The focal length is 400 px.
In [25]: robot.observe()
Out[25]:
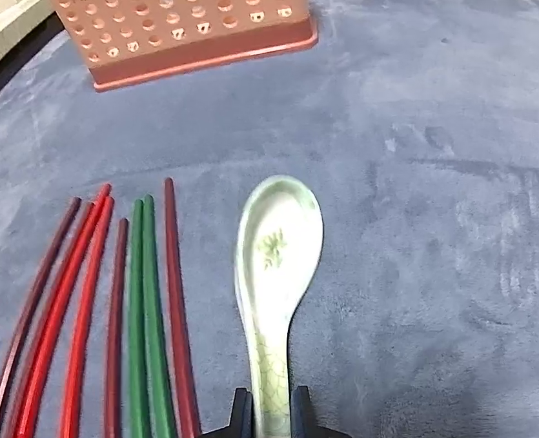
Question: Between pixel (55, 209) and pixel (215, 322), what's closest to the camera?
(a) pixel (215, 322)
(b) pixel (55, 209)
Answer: a

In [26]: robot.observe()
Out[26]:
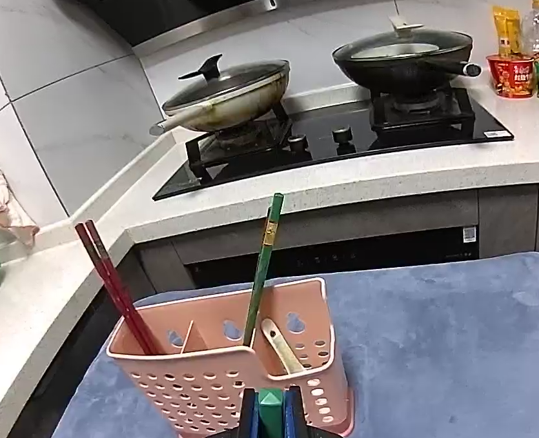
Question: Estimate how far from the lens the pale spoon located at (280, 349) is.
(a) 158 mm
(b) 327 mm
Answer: b

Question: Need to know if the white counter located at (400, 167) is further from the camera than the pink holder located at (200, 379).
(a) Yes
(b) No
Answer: a

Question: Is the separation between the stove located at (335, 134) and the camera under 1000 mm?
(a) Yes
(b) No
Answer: a

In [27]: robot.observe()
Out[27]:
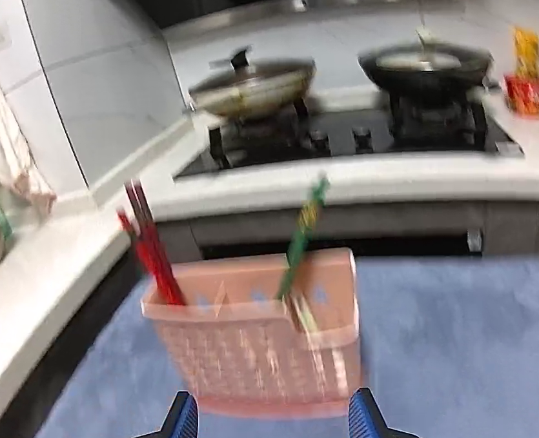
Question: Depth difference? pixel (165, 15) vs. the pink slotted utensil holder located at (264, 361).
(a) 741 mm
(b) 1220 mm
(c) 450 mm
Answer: a

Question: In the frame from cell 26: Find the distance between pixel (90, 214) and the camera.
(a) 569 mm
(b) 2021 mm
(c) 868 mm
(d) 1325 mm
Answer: c

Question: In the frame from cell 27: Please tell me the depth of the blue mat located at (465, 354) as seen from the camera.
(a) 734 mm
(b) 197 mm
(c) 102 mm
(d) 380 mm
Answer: d

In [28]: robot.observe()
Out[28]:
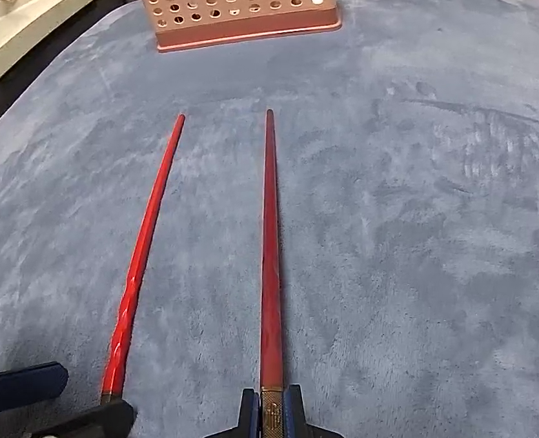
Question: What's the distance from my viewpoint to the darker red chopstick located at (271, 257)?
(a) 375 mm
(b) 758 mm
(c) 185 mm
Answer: c

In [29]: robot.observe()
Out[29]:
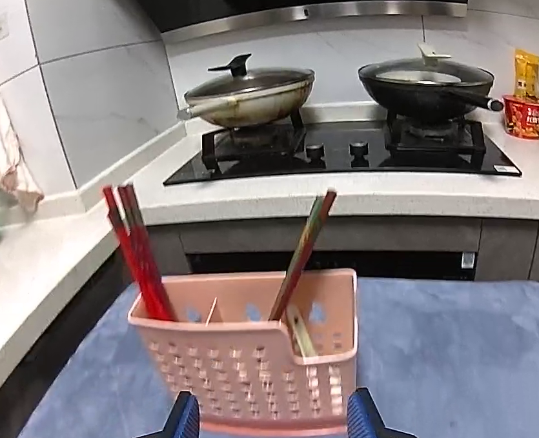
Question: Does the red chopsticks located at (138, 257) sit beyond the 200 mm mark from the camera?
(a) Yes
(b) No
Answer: a

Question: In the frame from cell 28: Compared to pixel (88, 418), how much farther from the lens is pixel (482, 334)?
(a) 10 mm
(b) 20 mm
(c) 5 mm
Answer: b

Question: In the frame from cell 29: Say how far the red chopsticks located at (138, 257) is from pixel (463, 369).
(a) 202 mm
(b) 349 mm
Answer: b

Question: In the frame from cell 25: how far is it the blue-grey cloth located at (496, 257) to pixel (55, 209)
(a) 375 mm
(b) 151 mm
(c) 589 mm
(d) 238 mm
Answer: d

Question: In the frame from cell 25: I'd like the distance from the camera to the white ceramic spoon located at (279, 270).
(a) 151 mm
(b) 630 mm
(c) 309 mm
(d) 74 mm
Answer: a

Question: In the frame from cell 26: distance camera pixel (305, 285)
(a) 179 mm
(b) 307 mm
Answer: b

